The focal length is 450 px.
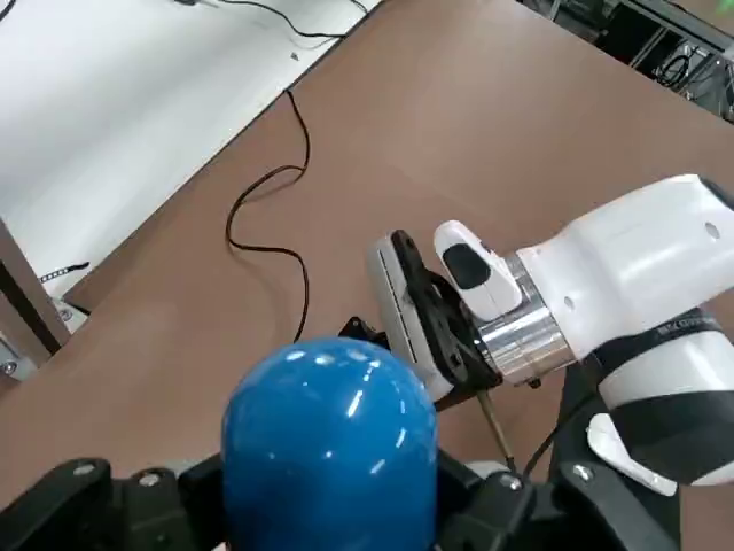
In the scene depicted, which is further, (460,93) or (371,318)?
(460,93)

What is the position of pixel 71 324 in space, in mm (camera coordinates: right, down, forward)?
(-277, 39, 411)

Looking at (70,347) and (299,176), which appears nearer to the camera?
(70,347)

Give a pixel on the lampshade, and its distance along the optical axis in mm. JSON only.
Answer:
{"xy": [329, 429], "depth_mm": 104}

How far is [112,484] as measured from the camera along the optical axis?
100mm

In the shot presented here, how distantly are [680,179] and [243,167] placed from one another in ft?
1.567

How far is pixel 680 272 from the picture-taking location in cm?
26.1

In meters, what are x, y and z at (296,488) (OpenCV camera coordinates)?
(-0.017, 0.048, 0.102)

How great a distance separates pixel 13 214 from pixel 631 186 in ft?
3.073

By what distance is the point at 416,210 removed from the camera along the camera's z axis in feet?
2.055

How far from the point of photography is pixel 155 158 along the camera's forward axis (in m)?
0.549

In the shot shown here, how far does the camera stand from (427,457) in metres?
0.109

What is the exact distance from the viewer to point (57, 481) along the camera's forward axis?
0.095 meters

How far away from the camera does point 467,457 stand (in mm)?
460

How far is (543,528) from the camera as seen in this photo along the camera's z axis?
0.092 m

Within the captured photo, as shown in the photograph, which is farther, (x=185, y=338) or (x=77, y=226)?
(x=77, y=226)

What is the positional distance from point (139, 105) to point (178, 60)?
0.119m

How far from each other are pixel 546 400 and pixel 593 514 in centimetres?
47.7
